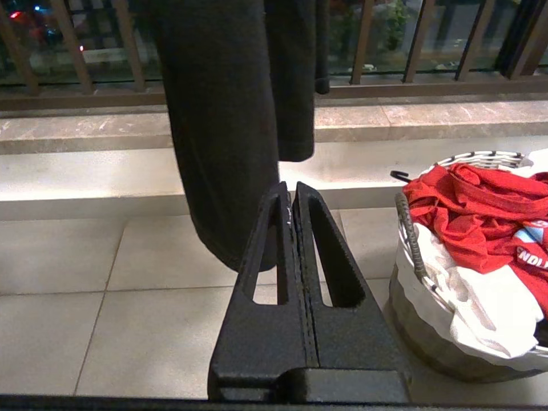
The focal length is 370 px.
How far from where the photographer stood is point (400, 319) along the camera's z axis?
72.4 centimetres

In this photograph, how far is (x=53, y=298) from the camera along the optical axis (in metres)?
0.826

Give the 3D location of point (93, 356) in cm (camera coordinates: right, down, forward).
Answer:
(-36.3, 30.2, 73.6)

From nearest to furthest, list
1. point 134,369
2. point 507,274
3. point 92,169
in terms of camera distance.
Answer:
point 507,274
point 134,369
point 92,169

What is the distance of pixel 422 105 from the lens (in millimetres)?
933

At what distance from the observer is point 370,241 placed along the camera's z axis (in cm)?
99.5

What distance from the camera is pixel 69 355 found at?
2.416ft

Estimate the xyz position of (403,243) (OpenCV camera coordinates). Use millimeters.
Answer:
(191, 55, 567)

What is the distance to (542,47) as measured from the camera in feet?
2.932

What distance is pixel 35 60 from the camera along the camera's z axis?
848mm

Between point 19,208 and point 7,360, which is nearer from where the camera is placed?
point 7,360

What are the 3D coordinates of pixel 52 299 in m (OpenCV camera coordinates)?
(-0.499, 0.211, 0.823)

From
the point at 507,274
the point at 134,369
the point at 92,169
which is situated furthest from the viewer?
the point at 92,169

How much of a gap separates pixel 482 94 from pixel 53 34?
100.5cm

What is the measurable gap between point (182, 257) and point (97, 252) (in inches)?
8.40

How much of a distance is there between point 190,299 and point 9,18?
714 millimetres

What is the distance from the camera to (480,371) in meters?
0.638

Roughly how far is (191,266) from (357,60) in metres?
0.617

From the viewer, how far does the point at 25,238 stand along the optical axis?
940 millimetres

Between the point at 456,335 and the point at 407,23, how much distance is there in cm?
69.0

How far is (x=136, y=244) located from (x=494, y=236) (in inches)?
30.21

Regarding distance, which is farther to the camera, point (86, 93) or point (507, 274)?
point (86, 93)
